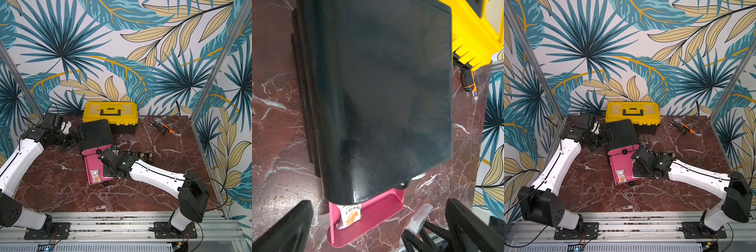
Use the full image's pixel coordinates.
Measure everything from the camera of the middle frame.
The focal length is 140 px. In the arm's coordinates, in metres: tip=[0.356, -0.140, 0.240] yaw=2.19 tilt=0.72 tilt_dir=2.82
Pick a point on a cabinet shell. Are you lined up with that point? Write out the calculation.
Cabinet shell: pixel (384, 98)
Going straight down, the gripper lands at: (353, 183)
Gap right in the picture: about 0.033 m
Gap up in the picture: about 0.072 m
Picture right, in the arm's axes = (cos(yaw), sin(yaw)) = (cos(2.19), sin(2.19)) = (-0.580, 0.814)
Picture up, in the arm's axes = (-sin(yaw), cos(yaw)) = (-0.814, -0.580)
Move = gap right * picture right + gap up * picture up = 0.033 * (-0.580, 0.814) + 0.072 * (-0.814, -0.580) = (-0.078, -0.015) m
New position = tip + move = (0.356, -0.140) + (-0.078, -0.015) = (0.278, -0.155) m
Distance to move = sqrt((-0.078)^2 + (-0.015)^2) = 0.079 m
Lined up (within 0.02 m)? 0.079 >= 0.02, so no
